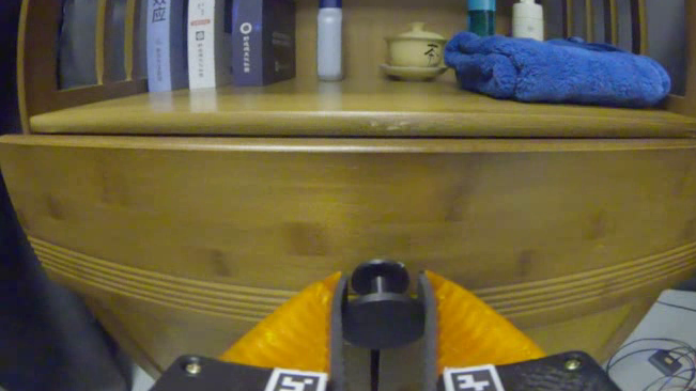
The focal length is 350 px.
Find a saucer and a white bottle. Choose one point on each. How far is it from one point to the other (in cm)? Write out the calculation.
Saucer: at (406, 72), depth ≈ 40.5 cm
White bottle: at (330, 2), depth ≈ 39.7 cm
Offset in the image plane ≈ 14.0 cm
Depth offset = 40.5 - 39.7 = 0.8 cm
Straight-line distance = √(offset in the image plane² + depth offset²) = √(14.0² + 0.8²) = 14.0 cm
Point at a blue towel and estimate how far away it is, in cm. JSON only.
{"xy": [511, 68], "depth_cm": 22.9}
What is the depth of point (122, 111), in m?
0.19
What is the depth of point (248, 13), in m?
0.33
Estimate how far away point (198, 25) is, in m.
0.33
